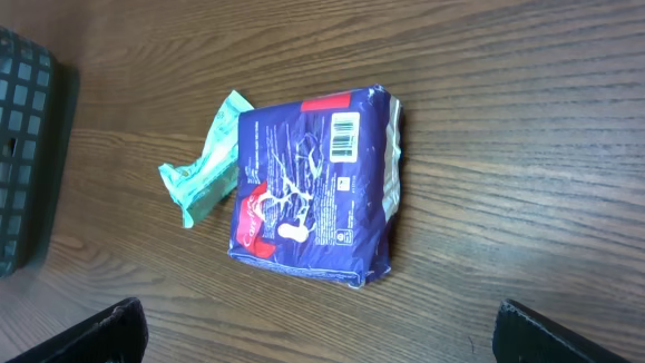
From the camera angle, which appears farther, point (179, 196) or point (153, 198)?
point (153, 198)

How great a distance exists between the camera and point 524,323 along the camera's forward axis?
81mm

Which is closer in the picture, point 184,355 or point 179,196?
point 179,196

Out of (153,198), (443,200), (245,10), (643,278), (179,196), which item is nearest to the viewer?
(643,278)

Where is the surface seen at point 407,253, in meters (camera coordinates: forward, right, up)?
(0.268, 0.063, -0.053)

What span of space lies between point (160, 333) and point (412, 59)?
38.1 cm

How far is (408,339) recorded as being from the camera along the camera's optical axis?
259 mm

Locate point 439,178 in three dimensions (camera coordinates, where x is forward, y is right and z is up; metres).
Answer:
(0.264, 0.085, 0.002)

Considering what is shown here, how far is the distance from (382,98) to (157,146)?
318 millimetres

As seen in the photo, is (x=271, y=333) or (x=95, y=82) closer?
(x=271, y=333)

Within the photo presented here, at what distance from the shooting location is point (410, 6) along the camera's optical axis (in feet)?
0.971

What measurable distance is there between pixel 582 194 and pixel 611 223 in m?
0.022

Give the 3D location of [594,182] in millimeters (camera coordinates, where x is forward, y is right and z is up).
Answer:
(217, 163, 0)

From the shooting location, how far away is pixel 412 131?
0.280 meters

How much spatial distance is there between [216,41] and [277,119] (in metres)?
0.205

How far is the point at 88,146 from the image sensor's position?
0.532 metres

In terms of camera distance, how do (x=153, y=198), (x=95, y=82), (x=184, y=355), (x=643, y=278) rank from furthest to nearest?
(x=95, y=82), (x=153, y=198), (x=184, y=355), (x=643, y=278)

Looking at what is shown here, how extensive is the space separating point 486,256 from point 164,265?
1.104 feet

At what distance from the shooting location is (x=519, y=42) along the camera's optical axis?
0.250 metres

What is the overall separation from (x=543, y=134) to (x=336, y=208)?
5.60 inches

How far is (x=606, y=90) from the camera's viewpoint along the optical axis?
22.1 centimetres

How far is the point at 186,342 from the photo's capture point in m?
0.372

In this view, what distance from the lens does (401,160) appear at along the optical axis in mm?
281
